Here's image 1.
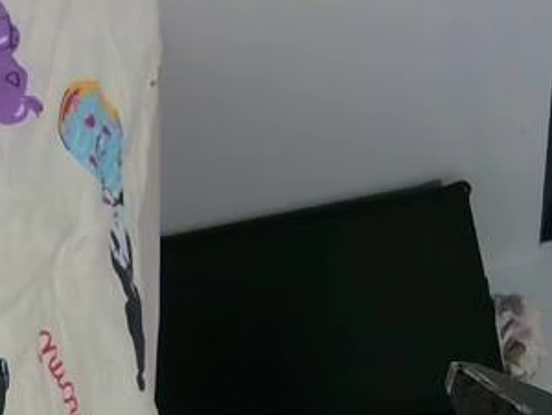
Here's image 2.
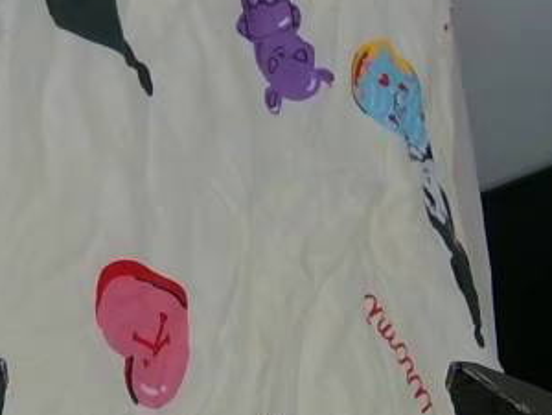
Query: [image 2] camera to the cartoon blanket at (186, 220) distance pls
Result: I'd estimate 41.5 cm.
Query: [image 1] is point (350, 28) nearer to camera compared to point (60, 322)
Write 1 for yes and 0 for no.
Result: 0
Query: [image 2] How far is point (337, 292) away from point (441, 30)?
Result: approx 45.4 cm
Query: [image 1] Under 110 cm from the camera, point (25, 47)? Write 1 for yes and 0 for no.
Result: 1
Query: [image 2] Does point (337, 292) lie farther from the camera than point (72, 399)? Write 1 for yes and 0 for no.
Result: 1
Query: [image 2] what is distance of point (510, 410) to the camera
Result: I'd say 9.7 cm.
